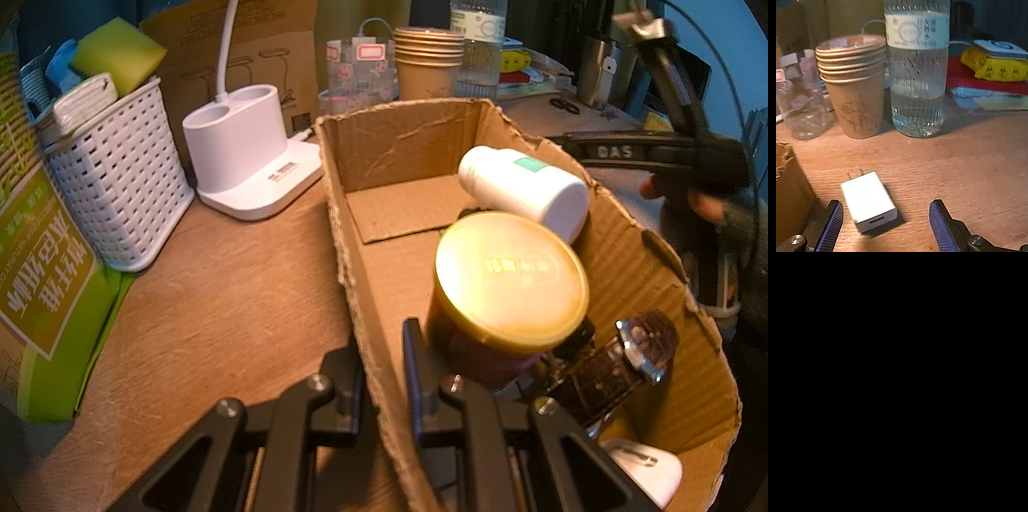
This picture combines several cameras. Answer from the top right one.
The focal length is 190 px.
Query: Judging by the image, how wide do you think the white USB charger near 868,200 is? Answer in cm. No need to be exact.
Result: 3 cm
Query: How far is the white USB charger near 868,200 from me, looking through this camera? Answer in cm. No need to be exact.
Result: 14 cm
